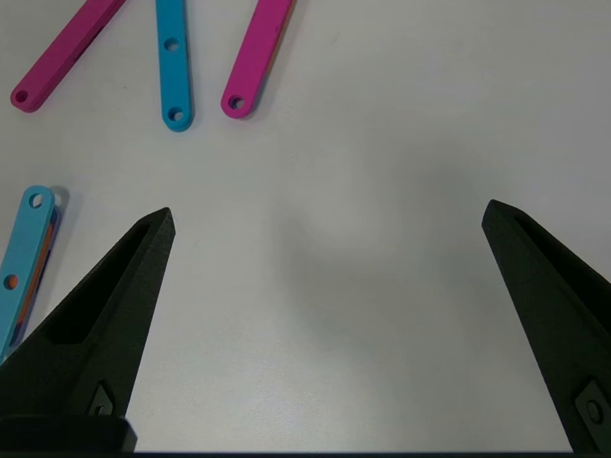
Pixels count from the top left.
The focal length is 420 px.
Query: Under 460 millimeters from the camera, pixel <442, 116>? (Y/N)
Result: Y.
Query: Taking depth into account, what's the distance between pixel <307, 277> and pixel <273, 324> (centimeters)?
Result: 3.2 centimeters.
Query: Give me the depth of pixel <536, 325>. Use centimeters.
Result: 9.6 centimeters.
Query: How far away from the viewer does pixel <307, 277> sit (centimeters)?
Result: 23.3 centimeters.
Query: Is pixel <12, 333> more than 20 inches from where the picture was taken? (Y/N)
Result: N.
